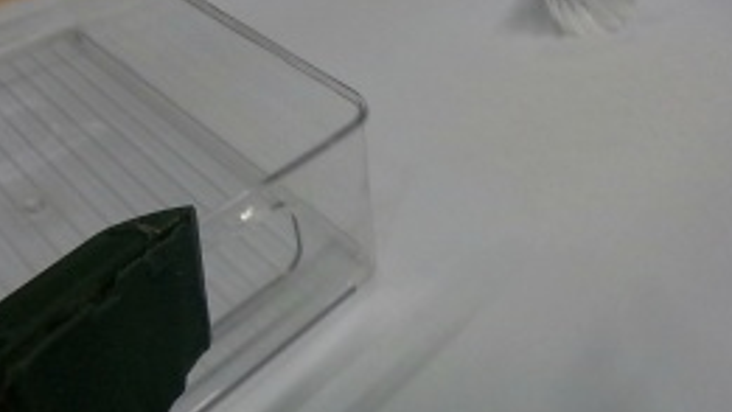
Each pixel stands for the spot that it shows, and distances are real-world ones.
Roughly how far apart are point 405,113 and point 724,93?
17.1 centimetres

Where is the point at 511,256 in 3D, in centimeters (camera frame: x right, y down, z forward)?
(5.8, 2.0, 23.8)

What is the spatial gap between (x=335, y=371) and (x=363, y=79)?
16.6 centimetres

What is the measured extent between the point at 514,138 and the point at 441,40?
90mm

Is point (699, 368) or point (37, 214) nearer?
point (699, 368)

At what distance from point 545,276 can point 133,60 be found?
235 millimetres

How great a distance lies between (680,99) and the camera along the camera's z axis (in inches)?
11.80

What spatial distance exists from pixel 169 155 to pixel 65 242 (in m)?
0.058

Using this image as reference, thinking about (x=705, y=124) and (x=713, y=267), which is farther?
(x=705, y=124)

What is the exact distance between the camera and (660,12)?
358 mm

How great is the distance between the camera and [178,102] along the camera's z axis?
31.9cm

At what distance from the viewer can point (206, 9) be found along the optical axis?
0.234 meters

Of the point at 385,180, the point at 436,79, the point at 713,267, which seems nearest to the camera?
the point at 713,267

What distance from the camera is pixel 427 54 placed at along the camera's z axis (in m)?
0.336

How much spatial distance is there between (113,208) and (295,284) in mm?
91

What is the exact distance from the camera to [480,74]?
12.67 inches

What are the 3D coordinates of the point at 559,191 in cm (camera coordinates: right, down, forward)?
(8.5, -0.6, 26.0)

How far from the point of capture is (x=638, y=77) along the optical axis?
0.314 m

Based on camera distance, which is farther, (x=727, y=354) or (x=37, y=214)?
(x=37, y=214)

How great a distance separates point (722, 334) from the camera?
20.7 cm

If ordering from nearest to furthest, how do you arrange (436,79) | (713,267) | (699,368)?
1. (699,368)
2. (713,267)
3. (436,79)

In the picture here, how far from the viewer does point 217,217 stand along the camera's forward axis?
0.156 meters

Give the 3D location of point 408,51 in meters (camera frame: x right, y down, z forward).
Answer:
(0.024, -0.085, 0.338)
